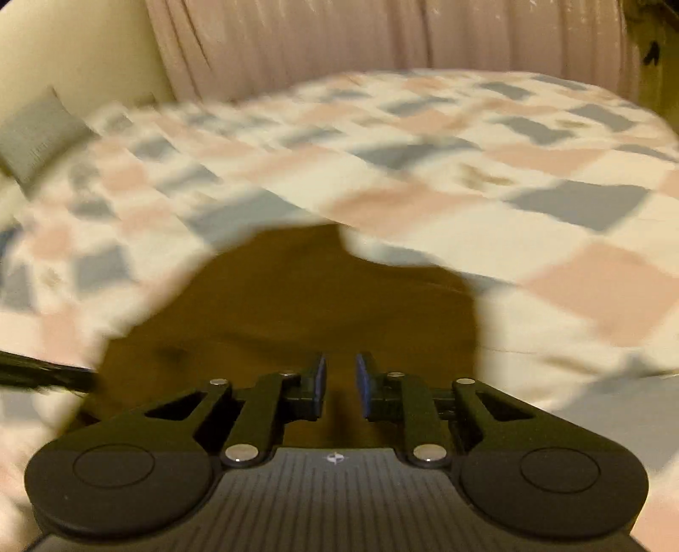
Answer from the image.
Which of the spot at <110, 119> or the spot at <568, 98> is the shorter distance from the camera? the spot at <568, 98>
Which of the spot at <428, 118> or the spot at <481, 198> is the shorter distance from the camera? the spot at <481, 198>
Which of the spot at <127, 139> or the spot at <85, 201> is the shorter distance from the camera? the spot at <85, 201>
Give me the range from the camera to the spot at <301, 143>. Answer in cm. approximately 45 cm
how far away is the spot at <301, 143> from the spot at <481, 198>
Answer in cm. approximately 29 cm
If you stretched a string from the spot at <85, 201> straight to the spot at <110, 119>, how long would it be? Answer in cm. approximately 59 cm
